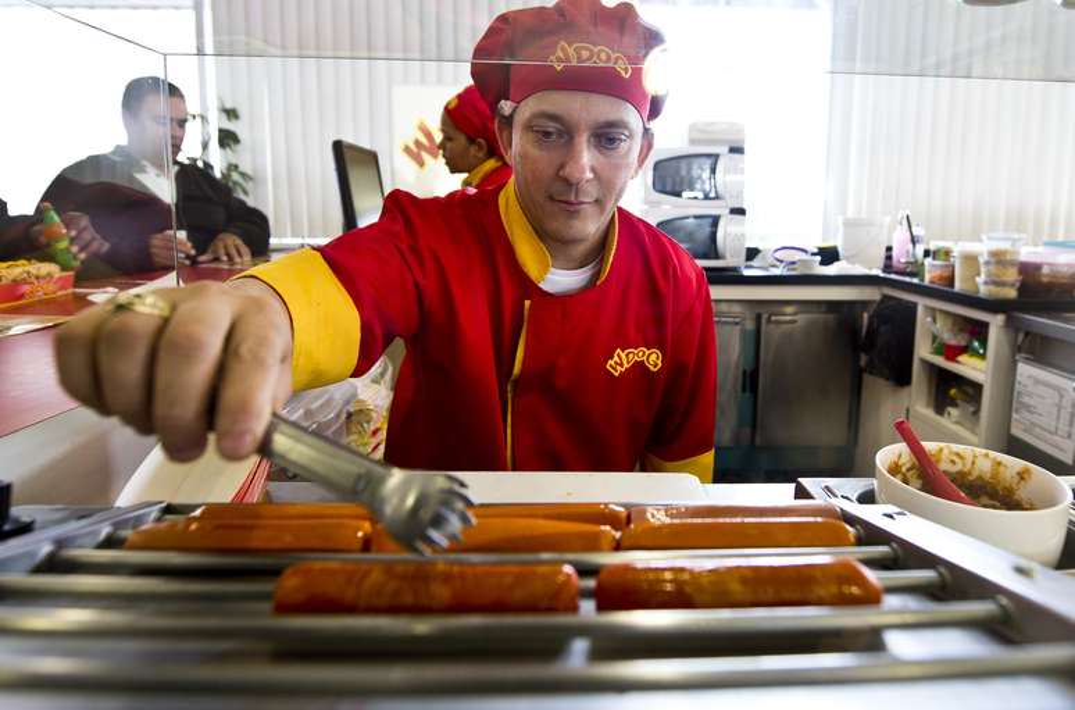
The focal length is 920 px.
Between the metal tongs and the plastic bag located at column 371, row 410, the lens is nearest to the metal tongs.
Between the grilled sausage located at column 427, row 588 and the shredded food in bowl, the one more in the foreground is the grilled sausage.
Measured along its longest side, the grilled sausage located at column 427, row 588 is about 15cm.
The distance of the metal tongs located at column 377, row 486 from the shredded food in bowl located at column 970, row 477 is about 44cm.
